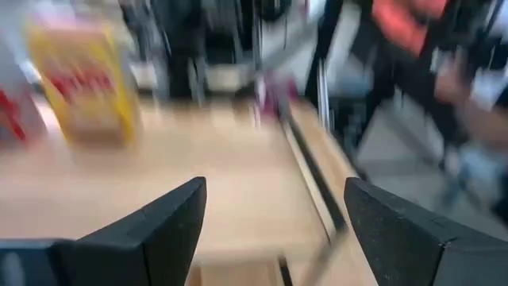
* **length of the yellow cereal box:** 12.3 centimeters.
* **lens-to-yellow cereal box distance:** 25.3 centimeters.
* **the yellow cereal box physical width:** 7.7 centimeters.
